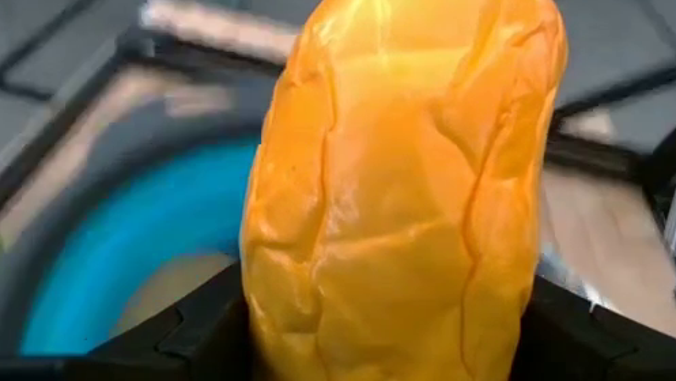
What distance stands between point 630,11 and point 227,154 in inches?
171.66

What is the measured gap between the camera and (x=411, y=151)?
2.61 inches

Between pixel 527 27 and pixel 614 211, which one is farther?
pixel 614 211

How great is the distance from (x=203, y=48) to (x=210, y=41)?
17 millimetres

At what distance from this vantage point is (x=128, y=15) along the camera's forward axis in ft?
7.24

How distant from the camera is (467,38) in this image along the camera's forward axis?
0.07m

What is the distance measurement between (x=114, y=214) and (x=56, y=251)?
26 mm

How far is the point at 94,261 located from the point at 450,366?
14.8cm

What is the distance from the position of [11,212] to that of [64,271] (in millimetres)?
315

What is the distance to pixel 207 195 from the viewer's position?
203 millimetres

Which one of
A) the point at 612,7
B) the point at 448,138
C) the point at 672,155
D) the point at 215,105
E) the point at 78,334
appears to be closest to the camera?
the point at 448,138

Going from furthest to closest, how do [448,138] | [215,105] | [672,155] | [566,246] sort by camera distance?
[672,155] > [566,246] > [215,105] > [448,138]

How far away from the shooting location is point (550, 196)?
1.889 feet

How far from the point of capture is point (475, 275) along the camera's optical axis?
0.221ft

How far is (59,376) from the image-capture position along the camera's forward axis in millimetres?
36

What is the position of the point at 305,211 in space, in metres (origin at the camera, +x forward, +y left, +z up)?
(0.070, 0.005, -0.003)

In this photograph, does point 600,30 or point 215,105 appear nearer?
point 215,105

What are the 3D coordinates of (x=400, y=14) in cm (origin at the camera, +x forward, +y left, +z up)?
(7.0, -1.0, 2.8)

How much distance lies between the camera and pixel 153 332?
0.07 meters

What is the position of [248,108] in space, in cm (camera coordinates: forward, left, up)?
(20.2, 4.1, 3.8)

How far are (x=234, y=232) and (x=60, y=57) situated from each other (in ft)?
7.02

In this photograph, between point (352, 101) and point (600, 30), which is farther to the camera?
point (600, 30)

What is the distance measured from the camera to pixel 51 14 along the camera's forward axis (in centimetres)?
209.0
